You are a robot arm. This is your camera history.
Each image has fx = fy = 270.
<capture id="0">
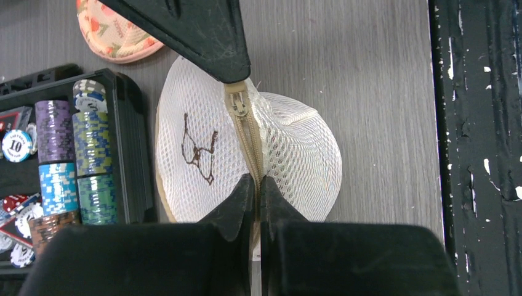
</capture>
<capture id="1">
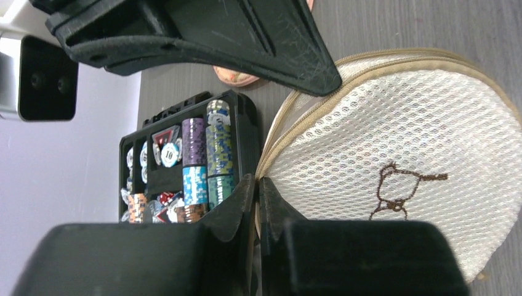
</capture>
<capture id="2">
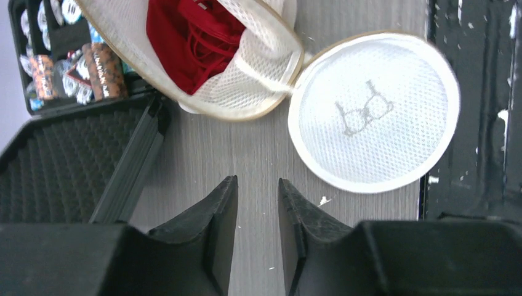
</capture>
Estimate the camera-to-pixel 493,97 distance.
242 mm
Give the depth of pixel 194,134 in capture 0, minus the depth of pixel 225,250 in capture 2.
81 mm
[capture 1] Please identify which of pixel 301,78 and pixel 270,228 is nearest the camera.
pixel 270,228
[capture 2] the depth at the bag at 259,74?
285 mm
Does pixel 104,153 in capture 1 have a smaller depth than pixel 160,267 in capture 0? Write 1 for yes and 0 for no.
0
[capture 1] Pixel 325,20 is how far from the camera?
350 mm
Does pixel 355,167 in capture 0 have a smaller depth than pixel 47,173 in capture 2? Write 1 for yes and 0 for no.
1
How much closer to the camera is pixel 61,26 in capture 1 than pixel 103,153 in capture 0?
178 mm
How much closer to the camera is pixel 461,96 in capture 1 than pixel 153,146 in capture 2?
199 mm
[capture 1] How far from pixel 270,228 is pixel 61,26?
112 mm
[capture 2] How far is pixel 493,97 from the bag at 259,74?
222 mm
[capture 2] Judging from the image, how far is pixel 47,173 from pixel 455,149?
529 mm
